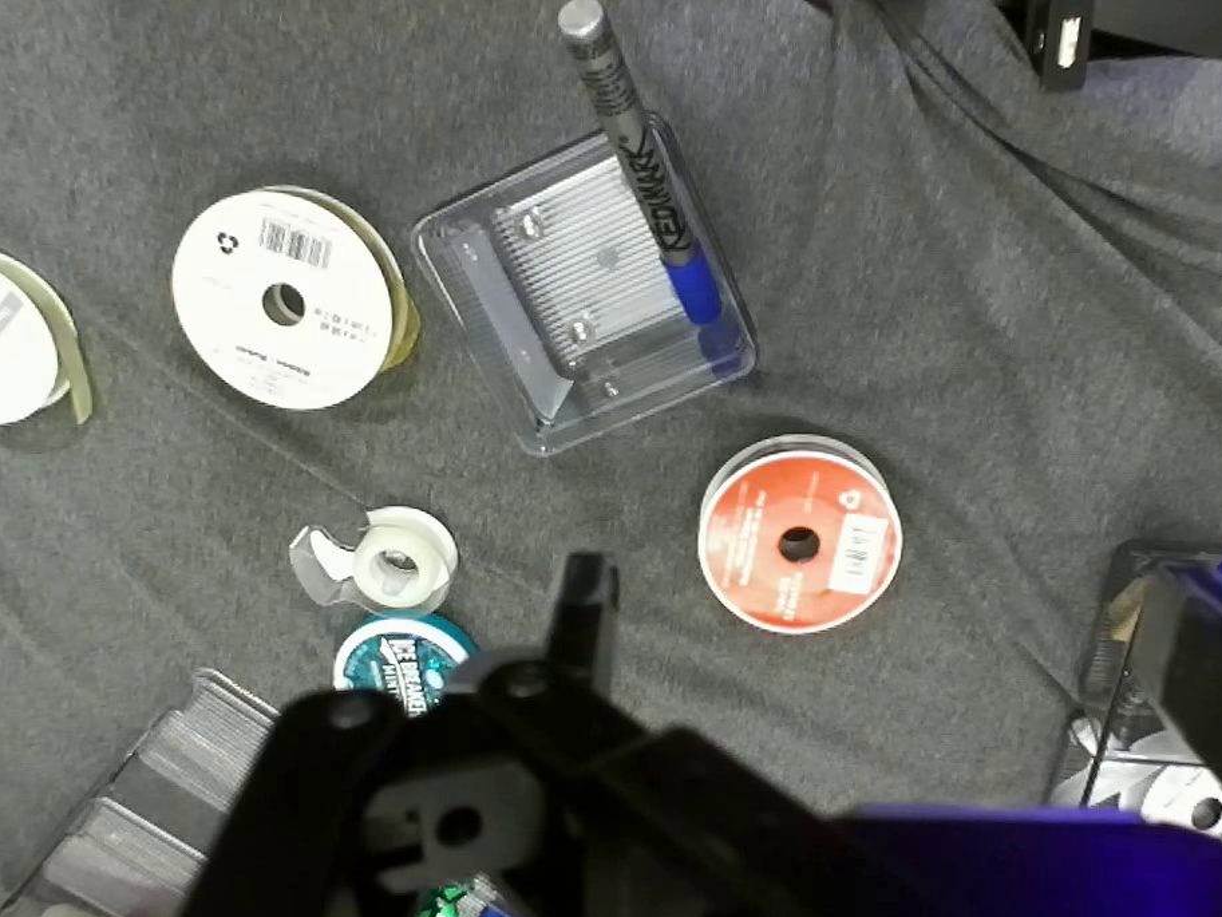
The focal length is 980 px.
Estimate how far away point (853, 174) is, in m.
0.444
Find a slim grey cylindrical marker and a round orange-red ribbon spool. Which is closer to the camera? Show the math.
Slim grey cylindrical marker: at (640, 163), depth ~ 33.4 cm
Round orange-red ribbon spool: at (758, 544), depth ~ 49.8 cm
Depths: 33.4 < 49.8
Closer to the camera: slim grey cylindrical marker
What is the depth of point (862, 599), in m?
0.509
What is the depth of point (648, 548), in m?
0.529
